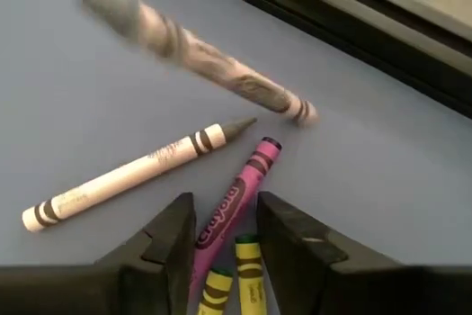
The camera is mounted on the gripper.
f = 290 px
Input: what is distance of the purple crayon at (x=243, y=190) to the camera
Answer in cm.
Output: 10.5 centimeters
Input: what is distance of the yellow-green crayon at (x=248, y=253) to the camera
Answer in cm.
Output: 10.1 centimeters
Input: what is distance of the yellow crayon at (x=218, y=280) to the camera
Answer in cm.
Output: 9.8 centimeters
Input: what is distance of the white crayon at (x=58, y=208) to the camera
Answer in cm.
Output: 10.4 centimeters
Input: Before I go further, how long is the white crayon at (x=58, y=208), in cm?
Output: 9.2 centimeters
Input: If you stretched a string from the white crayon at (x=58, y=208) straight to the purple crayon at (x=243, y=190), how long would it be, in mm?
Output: 66 millimeters
